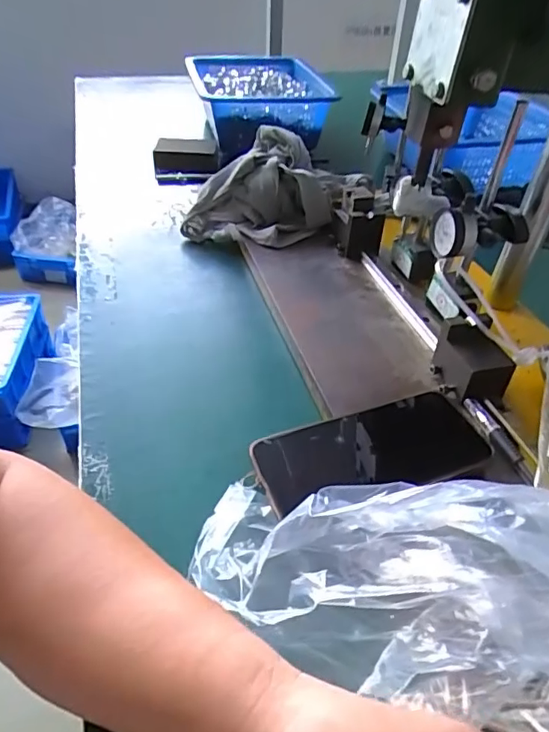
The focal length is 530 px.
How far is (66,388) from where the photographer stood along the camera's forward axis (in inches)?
54.77

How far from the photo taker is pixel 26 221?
2.152m

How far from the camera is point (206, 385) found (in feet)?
1.548

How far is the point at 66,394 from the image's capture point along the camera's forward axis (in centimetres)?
138.9

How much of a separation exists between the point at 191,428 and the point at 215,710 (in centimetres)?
24.3

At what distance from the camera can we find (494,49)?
1.125 feet

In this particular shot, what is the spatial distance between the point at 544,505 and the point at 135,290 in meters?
0.455

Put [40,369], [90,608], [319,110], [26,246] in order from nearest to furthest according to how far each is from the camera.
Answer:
[90,608] < [319,110] < [40,369] < [26,246]

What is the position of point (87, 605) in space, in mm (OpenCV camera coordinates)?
(-86, 110, 244)

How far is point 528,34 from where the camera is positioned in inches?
13.43

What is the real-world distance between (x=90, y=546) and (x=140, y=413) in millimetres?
187

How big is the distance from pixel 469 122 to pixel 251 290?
347mm

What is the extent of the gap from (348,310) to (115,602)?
36.7cm

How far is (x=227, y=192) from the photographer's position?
655 mm

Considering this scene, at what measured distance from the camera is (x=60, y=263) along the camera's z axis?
6.806 ft

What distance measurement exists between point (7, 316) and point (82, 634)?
1462 mm

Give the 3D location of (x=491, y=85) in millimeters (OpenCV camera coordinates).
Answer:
(141, -182, 347)

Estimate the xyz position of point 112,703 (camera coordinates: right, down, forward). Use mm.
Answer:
(-72, 149, 236)

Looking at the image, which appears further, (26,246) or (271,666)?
(26,246)

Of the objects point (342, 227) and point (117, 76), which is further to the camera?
point (117, 76)

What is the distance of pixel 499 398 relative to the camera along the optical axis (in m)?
0.428

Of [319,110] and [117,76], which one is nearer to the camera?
[319,110]

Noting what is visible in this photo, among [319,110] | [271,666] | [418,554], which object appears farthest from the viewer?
[319,110]
